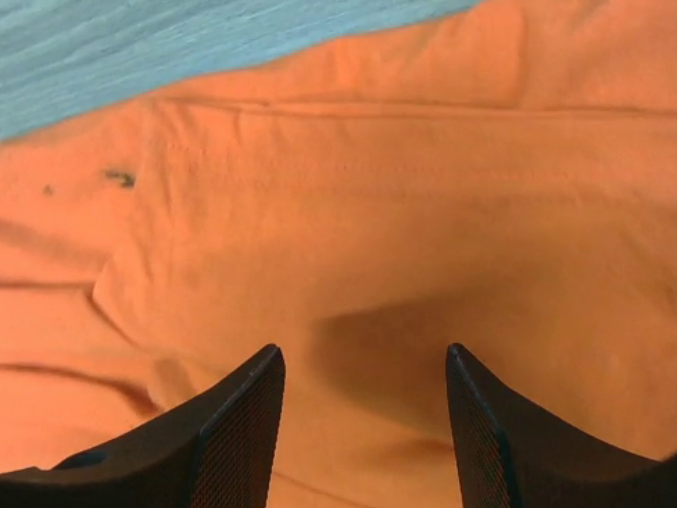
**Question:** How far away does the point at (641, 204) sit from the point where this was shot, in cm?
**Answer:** approx. 13.6 cm

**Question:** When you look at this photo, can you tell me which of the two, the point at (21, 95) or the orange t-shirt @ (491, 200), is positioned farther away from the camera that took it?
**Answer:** the point at (21, 95)

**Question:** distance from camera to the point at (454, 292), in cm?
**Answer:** approx. 15.7 cm

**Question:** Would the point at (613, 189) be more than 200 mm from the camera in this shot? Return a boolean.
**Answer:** false

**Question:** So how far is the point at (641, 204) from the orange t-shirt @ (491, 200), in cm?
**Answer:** approx. 3.9 cm

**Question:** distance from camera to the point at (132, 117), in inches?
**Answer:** approx. 7.3 in

